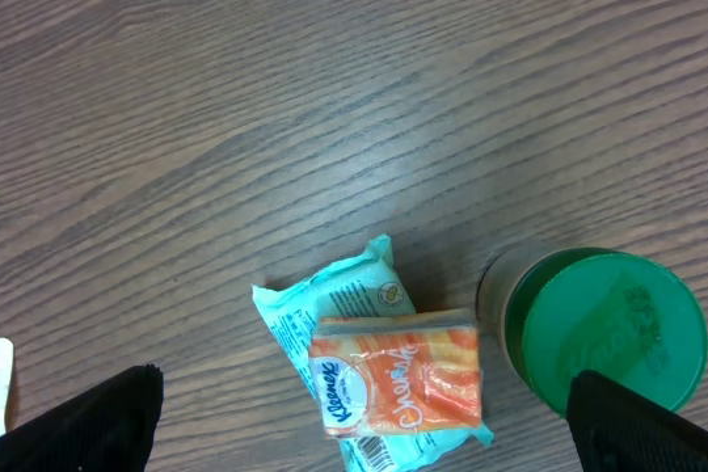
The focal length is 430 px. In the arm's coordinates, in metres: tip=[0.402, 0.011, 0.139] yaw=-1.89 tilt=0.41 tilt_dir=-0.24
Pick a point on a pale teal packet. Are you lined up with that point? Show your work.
Pale teal packet: pixel (354, 289)
Going straight down, the gripper lands at: (376, 299)
Offset right in the image ≈ -0.011 m
Offset up in the image ≈ 0.005 m
Image right, in the arm's axes = (cos(yaw), sin(yaw)) = (cos(-1.89), sin(-1.89)) = (-0.314, -0.949)
Image up, in the arm's axes = (-sin(yaw), cos(yaw)) = (0.949, -0.314)
Move = offset right × image right + offset up × image up = -0.011 × (-0.314, -0.949) + 0.005 × (0.949, -0.314) = (0.008, 0.009) m
New position = tip + move = (0.402, 0.011) + (0.008, 0.009) = (0.410, 0.020) m
Length of the move = √(0.008² + 0.009²) = 0.012 m
Lined up (within 0.02 m)? 0.012 < 0.02, so yes
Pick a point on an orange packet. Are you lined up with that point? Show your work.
Orange packet: pixel (392, 365)
Going straight down, the gripper lands at: (376, 299)
Offset right in the image ≈ 0.007 m
Offset up in the image ≈ -0.025 m
Image right, in the arm's axes = (cos(yaw), sin(yaw)) = (cos(-1.89), sin(-1.89)) = (-0.314, -0.949)
Image up, in the arm's axes = (-sin(yaw), cos(yaw)) = (0.949, -0.314)
Move = offset right × image right + offset up × image up = 0.007 × (-0.314, -0.949) + (-0.025) × (0.949, -0.314) = (-0.026, 0.001) m
New position = tip + move = (0.402, 0.011) + (-0.026, 0.001) = (0.376, 0.012) m
Length of the move = √((-0.026)² + 0.001²) = 0.026 m
Lined up (within 0.02 m)? 0.026 ≥ 0.02, so no
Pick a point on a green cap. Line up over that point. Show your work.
Green cap: pixel (614, 319)
Going straight down, the gripper lands at: (376, 299)
Offset right in the image ≈ 0.087 m
Offset up in the image ≈ 0.002 m
Image right, in the arm's axes = (cos(yaw), sin(yaw)) = (cos(-1.89), sin(-1.89)) = (-0.314, -0.949)
Image up, in the arm's axes = (-sin(yaw), cos(yaw)) = (0.949, -0.314)
Move = offset right × image right + offset up × image up = 0.087 × (-0.314, -0.949) + 0.002 × (0.949, -0.314) = (-0.025, -0.083) m
New position = tip + move = (0.402, 0.011) + (-0.025, -0.083) = (0.377, -0.072) m
Length of the move = √((-0.025)² + (-0.083)²) = 0.087 m
Lined up before the move (within 0.02 m)? 0.087 ≥ 0.02, so no
